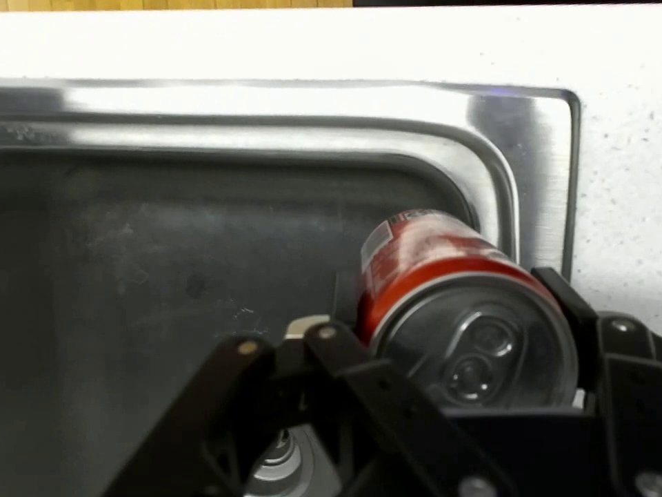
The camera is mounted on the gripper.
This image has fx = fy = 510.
### Need depth of point (6, 177) from the camera. No need to be exact. Tell me briefly.
Maybe 15 inches.

### How far from the camera would you say the can at pixel (420, 252) is? No need to be exact. Tell me briefly.
Close to 6 inches.

### Guess how far point (371, 133) is from the lens. No need to be exact. Tell me briefly.
Estimated at 11 inches.

